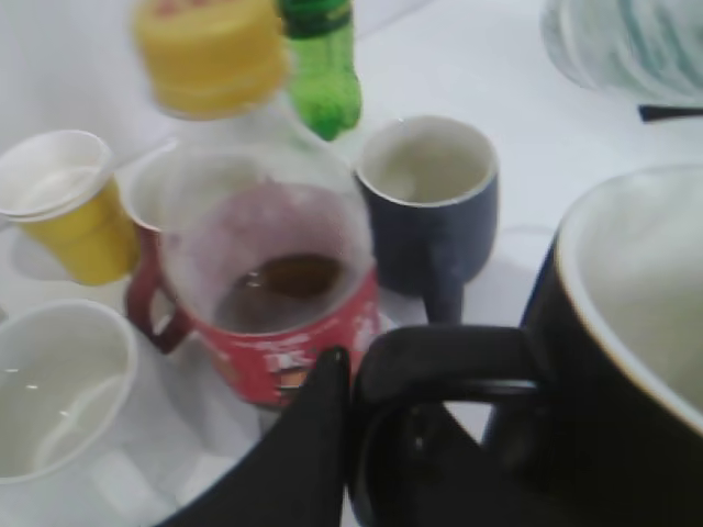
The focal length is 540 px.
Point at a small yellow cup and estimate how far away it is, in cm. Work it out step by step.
Position in the image: (59, 194)
Edge pixels: (41, 136), (86, 285)
Span in the image = sqrt((86 - 41)**2 + (285 - 136)**2) = 156 px
Actual span ~ 10.0 cm
Distance from the camera = focal length * actual span / span in the image = 540 * 10.0 / 156 = 34.6 cm
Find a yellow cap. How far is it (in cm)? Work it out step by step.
Position in the image: (215, 59)
Edge pixels: (145, 59), (287, 59)
Span in the image = 287 - 145 = 142 px
Actual span ~ 2.6 cm
Distance from the camera = focal length * actual span / span in the image = 540 * 2.6 / 142 = 9.9 cm
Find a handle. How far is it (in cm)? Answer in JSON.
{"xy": [147, 282], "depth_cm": 28.6}
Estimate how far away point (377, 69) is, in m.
0.506
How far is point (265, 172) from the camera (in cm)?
13.0
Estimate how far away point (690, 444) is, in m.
0.064
